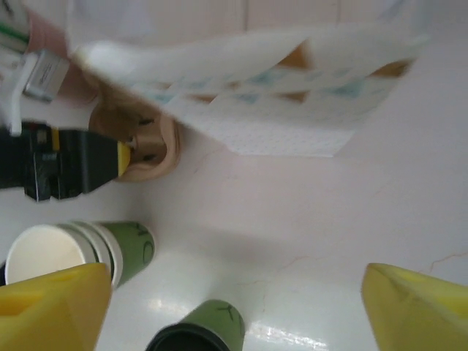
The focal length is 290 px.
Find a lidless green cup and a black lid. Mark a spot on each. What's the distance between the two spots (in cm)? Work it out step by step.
Lidless green cup: at (135, 240), depth ≈ 32.0 cm
Black lid: at (184, 336), depth ≈ 24.4 cm
Offset in the image plane ≈ 9.3 cm
Depth offset = 32.0 - 24.4 = 7.6 cm
Total distance = √(offset in the image plane² + depth offset²) = √(9.3² + 7.6²) = 12.0 cm
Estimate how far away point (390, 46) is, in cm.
8.0
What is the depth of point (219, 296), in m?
0.354
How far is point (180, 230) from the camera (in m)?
0.370
